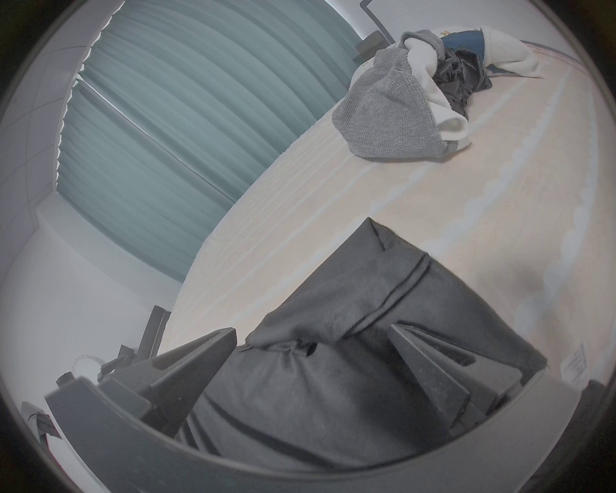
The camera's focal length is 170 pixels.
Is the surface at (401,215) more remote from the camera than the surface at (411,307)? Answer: yes
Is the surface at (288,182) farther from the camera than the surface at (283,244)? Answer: yes
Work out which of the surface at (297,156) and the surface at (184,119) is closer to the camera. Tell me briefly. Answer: The nearer one is the surface at (297,156).
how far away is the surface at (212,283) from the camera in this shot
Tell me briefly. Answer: The camera is 44.0 cm from the surface at (212,283).
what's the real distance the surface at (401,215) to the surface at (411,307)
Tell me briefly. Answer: Straight line: 8.8 cm.
